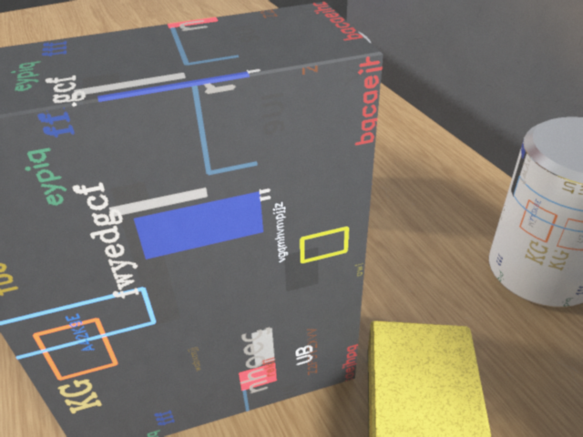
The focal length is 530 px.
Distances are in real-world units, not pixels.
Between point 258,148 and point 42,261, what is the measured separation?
0.303 feet

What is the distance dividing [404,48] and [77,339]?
2.958ft

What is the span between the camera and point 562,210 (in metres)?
0.309

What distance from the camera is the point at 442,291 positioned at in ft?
1.230

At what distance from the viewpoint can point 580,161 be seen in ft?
0.991

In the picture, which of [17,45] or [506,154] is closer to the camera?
[17,45]

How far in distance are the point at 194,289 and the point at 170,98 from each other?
0.304 ft

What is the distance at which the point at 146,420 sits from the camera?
0.283 metres

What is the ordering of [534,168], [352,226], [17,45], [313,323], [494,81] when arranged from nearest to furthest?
1. [17,45]
2. [352,226]
3. [313,323]
4. [534,168]
5. [494,81]

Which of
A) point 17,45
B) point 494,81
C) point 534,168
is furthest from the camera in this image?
point 494,81

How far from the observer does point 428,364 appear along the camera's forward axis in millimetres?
296

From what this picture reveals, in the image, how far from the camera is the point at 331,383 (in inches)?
12.52

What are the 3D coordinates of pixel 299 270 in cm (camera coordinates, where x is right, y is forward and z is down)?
(0.4, 24.6, 2.5)

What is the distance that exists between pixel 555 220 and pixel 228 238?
208 millimetres

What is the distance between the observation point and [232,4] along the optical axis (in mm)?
849

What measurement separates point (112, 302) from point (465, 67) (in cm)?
78.1

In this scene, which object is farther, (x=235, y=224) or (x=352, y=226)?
(x=352, y=226)

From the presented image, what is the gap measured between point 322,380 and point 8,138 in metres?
0.219

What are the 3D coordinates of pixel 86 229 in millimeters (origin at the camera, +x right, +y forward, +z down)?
(-77, 196, 4)

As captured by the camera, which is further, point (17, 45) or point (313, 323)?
point (313, 323)

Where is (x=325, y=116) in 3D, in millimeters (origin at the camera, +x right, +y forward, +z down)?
(13, 197, -38)

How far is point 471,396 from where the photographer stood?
280 mm

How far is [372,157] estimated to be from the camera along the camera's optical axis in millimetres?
216
